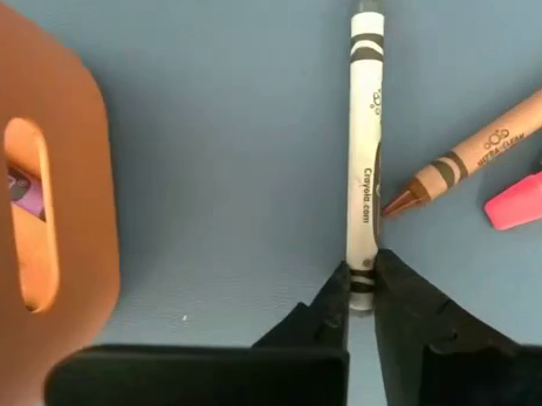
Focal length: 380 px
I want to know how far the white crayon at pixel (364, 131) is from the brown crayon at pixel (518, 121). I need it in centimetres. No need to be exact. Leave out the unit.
4
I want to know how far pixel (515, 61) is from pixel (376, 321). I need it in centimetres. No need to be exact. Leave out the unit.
7
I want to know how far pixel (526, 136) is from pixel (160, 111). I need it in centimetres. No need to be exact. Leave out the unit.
9
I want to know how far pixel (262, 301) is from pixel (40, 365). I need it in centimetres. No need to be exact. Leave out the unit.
5
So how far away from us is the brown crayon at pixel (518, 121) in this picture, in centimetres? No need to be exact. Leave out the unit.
9
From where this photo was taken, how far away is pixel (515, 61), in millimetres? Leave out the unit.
90
